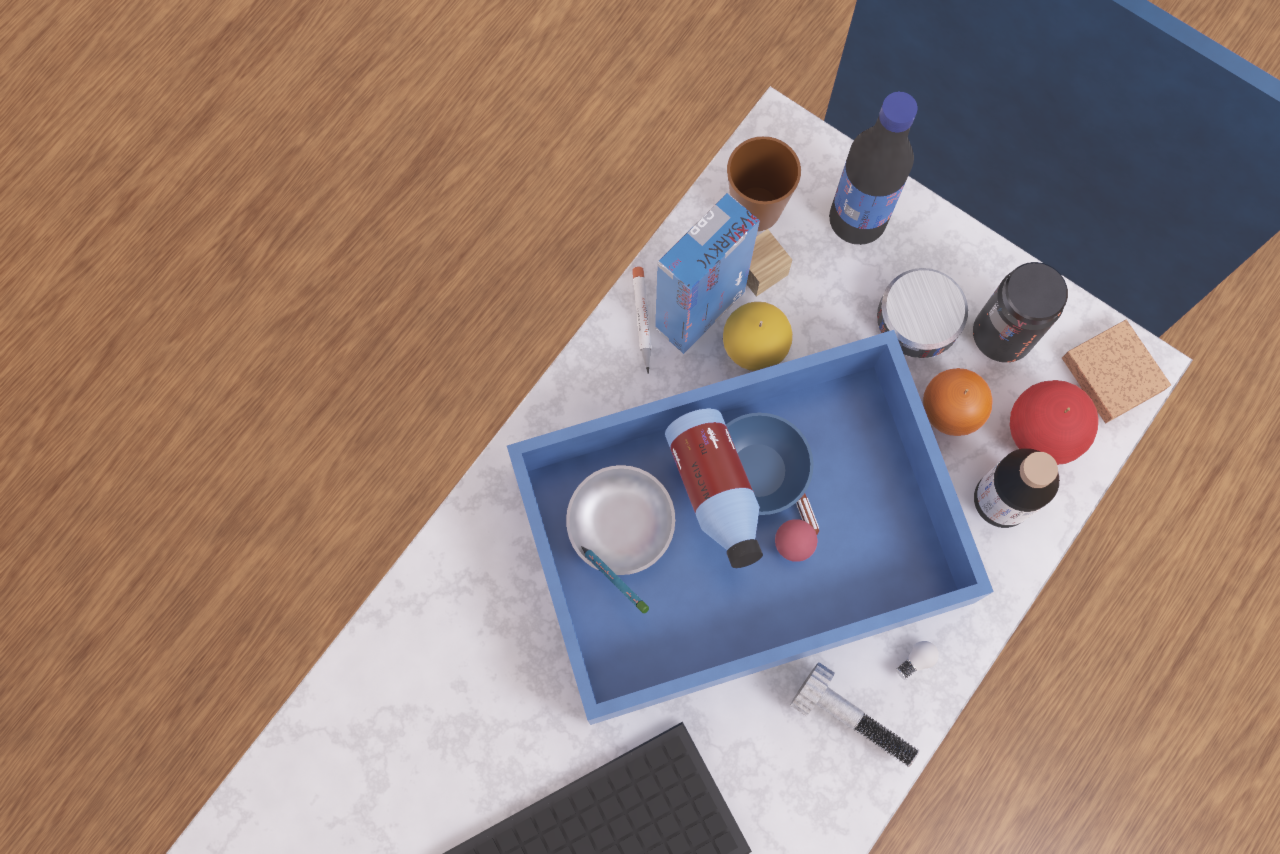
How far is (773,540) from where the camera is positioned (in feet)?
4.285

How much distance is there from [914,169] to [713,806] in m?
0.965

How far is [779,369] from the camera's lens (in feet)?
4.185

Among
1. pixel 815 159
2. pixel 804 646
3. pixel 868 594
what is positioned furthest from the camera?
pixel 815 159

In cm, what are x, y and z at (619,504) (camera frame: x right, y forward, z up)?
(-1.9, 128.8, -7.3)

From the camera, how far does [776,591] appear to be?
129.3cm

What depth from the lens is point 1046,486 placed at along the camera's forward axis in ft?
3.968

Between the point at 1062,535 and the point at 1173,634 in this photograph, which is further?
the point at 1173,634

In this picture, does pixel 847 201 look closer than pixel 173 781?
Yes

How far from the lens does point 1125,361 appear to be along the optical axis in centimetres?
133.4

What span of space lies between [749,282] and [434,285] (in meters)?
1.091

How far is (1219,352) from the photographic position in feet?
7.602

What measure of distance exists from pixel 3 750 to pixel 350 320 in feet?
2.875

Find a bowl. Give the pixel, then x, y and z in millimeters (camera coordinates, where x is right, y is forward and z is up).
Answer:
(621,518), at (-17, 1286, -86)

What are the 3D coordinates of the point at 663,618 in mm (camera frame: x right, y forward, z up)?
(22, 1286, -181)

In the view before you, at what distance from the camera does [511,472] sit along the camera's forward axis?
132.6 centimetres

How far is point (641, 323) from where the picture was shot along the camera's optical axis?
1355 mm

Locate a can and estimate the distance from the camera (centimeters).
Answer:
(923, 312), 133.3 centimeters

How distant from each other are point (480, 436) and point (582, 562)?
1006 millimetres
